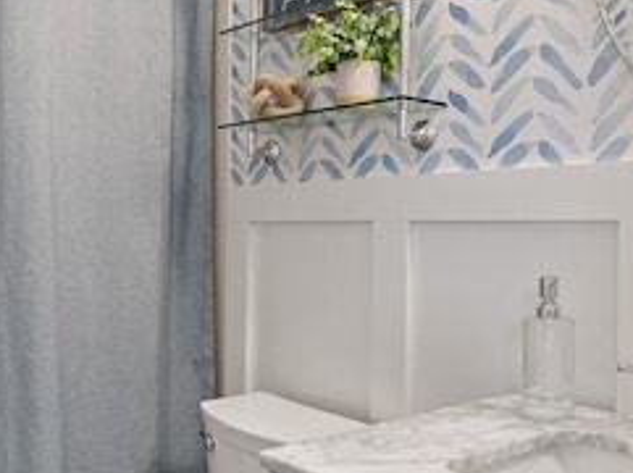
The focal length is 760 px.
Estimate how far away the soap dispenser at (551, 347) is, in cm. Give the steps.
Endpoints: (550, 274), (547, 420)
Real span ≈ 21.2 cm
Span in pixels = sqrt((550 - 547)^2 + (420 - 274)^2) = 146 px
Distance = focal length * real span / span in pixels = 760 * 21.2 / 146 = 110.4 cm
